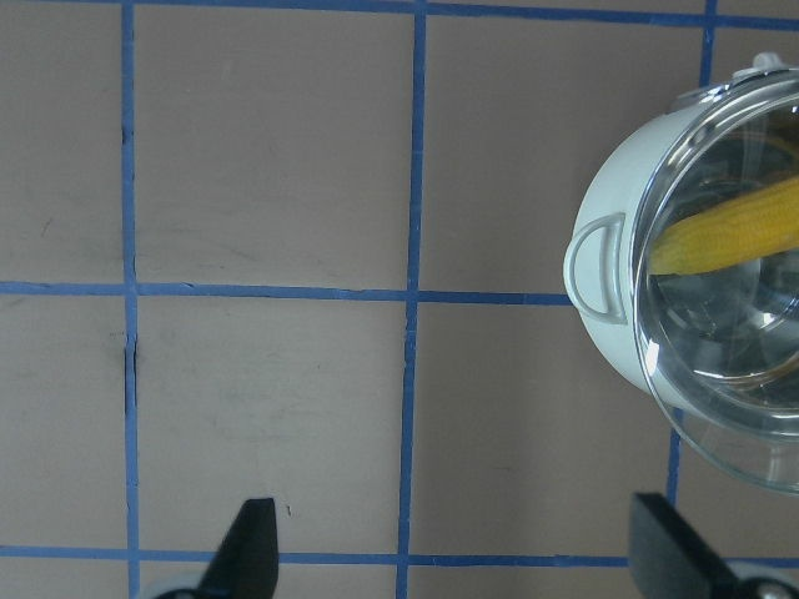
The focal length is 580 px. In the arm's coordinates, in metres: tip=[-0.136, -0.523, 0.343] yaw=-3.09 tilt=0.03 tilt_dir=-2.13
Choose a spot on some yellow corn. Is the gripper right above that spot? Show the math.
Yellow corn: pixel (755, 225)
Spot straight below the gripper: (410, 335)
Offset right in the image ≈ 0.240 m
Offset up in the image ≈ 0.089 m
Image right, in the arm's axes = (cos(yaw), sin(yaw)) = (cos(-3.09), sin(-3.09)) = (-0.999, -0.052)
Image up, in the arm's axes = (-sin(yaw), cos(yaw)) = (0.052, -0.999)
Move = offset right × image right + offset up × image up = 0.240 × (-0.999, -0.052) + 0.089 × (0.052, -0.999) = (-0.235, -0.101) m
Target = tip + move = (-0.136, -0.523) + (-0.235, -0.101) = (-0.371, -0.624) m
Length of the move = √((-0.235)² + (-0.101)²) = 0.256 m
Lined up (within 0.02 m)? 0.256 ≥ 0.02, so no
